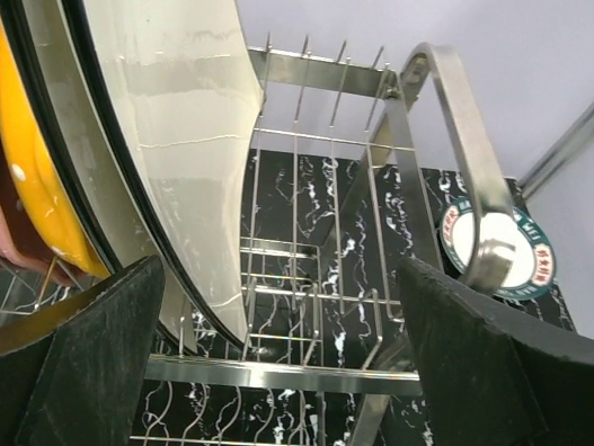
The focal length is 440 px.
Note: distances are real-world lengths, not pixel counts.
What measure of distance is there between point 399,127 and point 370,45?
0.328 m

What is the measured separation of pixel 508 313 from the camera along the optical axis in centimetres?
9.8

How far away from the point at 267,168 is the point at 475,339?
2.251ft

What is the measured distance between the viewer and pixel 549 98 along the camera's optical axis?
70.4cm

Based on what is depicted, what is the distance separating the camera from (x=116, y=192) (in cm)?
13.2

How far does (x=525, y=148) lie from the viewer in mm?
798

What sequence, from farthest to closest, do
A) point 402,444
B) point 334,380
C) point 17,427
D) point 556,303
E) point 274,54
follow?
point 556,303 → point 402,444 → point 274,54 → point 334,380 → point 17,427

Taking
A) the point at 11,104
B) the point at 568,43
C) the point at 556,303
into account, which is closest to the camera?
the point at 11,104

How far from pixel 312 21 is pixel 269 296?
38.4 centimetres

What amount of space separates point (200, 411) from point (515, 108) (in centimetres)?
66.1

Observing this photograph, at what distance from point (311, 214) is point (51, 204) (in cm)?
57.5

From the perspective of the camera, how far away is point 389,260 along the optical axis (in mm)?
700

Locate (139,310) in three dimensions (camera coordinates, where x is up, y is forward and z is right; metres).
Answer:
(-0.025, 0.123, -0.045)

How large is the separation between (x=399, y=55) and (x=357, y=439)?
0.510 m

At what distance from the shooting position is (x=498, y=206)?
0.736 ft

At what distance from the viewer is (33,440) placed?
72 mm

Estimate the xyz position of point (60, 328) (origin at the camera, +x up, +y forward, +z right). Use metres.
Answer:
(-0.020, 0.083, -0.045)

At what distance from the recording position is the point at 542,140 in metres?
0.781

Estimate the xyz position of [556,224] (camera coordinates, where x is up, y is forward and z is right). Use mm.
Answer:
(-3, 790, 465)

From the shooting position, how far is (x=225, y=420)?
0.525m

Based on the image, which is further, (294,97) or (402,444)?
(294,97)

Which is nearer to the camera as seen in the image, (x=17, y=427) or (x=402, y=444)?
(x=17, y=427)

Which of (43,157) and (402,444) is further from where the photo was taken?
(402,444)
